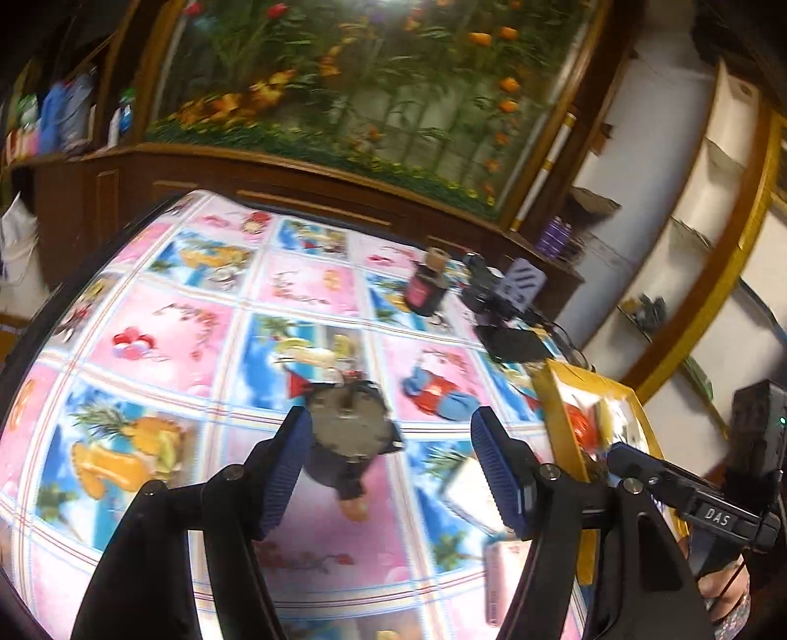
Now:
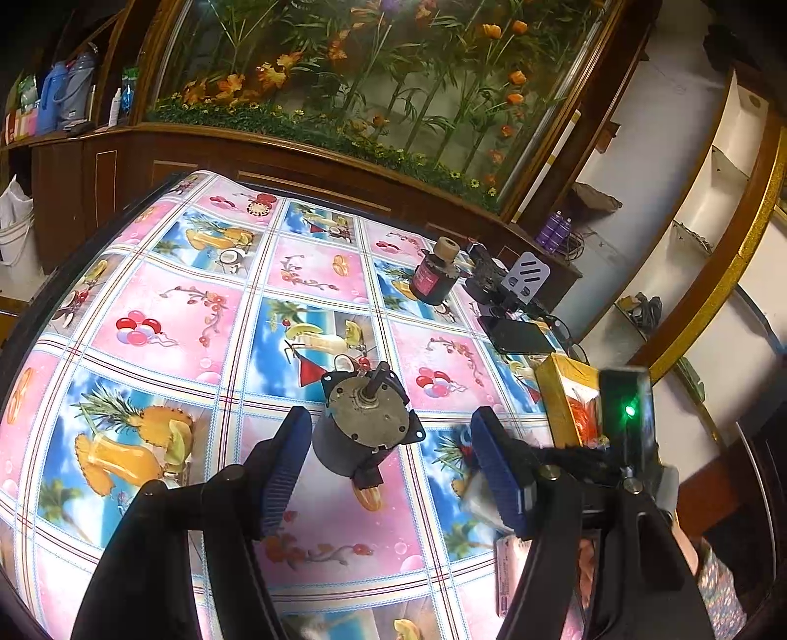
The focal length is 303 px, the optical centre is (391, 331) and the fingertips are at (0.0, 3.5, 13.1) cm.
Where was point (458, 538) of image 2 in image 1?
[446, 550]
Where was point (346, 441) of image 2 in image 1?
[325, 451]
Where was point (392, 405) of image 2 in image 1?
[371, 416]
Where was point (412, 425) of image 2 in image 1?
[392, 435]
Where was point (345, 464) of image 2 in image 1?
[327, 474]
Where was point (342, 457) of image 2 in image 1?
[323, 466]
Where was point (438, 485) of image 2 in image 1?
[427, 496]
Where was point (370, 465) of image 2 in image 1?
[351, 475]
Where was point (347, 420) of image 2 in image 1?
[326, 430]
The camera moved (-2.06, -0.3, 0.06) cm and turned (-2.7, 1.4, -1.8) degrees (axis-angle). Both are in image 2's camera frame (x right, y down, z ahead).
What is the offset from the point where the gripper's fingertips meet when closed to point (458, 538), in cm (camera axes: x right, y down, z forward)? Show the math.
Same point in image 1: (446, 550)
Lens distortion: too large to triangulate
Depth by eye ≈ 19.9 cm
Right of the camera ≈ 5.4 cm
Down from the camera ≈ 16.8 cm
Offset = (right, down, depth) − fingertips = (5.4, 16.8, 19.9) − (0.0, 3.5, 13.1) = (5.4, 13.3, 6.8) cm
Would the fingertips close on that exact spot? no
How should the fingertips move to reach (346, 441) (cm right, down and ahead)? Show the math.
Same point in image 1: (325, 451)
Lens distortion: too large to triangulate
Depth by eye ≈ 17.7 cm
Right of the camera ≈ -2.8 cm
Down from the camera ≈ 6.8 cm
Offset = (right, down, depth) − fingertips = (-2.8, 6.8, 17.7) − (0.0, 3.5, 13.1) = (-2.8, 3.3, 4.6) cm
Would the fingertips close on that exact spot? no
